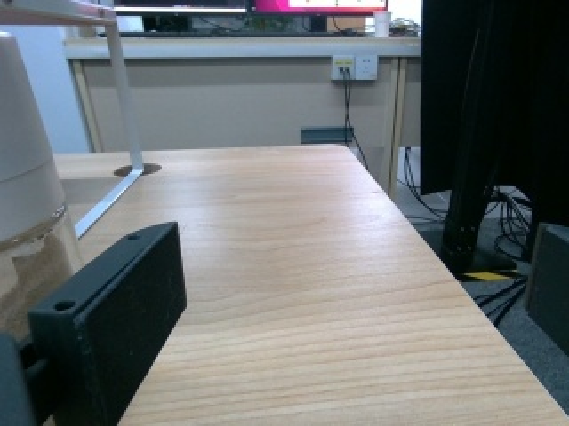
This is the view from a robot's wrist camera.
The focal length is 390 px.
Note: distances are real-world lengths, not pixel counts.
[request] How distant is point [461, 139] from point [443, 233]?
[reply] 0.35 m
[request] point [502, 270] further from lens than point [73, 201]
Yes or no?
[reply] yes
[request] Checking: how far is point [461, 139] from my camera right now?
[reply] 1.24 m
